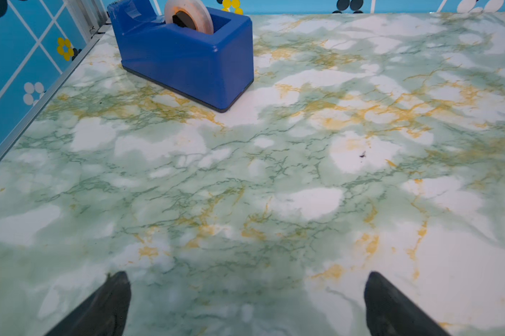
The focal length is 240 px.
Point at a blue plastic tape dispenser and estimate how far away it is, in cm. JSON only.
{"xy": [185, 54], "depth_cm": 23.2}
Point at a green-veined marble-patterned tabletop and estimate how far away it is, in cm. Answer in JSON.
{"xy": [258, 187], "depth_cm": 20.0}
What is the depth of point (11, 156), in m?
0.250
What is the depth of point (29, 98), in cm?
30.9
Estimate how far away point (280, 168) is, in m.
0.209
